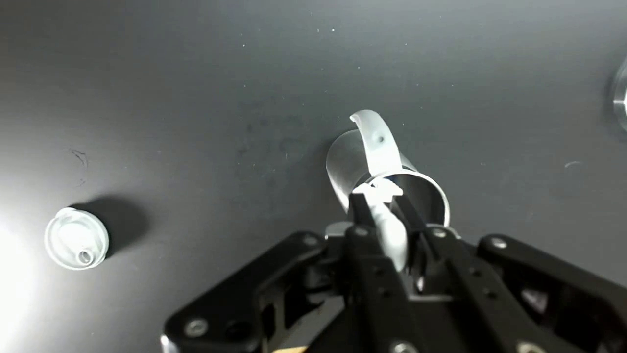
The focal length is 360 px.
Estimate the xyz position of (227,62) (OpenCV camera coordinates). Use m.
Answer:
(-0.120, -0.156, 0.484)

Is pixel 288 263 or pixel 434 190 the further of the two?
pixel 434 190

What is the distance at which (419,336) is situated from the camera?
0.239 feet

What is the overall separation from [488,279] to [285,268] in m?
0.055

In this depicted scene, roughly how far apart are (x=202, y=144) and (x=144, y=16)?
178 mm

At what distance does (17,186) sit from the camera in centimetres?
51.2

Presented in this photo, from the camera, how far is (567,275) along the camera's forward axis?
0.341 feet

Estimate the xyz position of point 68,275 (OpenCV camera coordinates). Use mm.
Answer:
(-378, 148, 550)

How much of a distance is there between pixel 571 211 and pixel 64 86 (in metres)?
0.760

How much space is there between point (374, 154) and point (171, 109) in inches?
12.78

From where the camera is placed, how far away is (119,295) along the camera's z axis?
1.843ft

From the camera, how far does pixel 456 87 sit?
506mm

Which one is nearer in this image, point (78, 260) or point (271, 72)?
point (271, 72)

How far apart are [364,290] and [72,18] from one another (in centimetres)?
54.6

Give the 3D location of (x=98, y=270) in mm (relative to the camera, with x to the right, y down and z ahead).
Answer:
(-332, 142, 550)

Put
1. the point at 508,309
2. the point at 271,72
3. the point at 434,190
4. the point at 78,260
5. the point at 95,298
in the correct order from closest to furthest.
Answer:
the point at 508,309
the point at 434,190
the point at 271,72
the point at 78,260
the point at 95,298

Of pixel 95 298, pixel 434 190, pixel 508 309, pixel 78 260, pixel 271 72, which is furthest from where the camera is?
pixel 95 298

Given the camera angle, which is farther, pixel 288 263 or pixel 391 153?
pixel 391 153

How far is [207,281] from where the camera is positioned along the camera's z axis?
1.846 ft

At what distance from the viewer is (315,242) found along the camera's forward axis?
119mm

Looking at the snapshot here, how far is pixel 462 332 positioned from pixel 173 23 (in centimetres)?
50.3

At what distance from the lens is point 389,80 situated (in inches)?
19.66

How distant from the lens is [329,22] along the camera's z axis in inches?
18.78
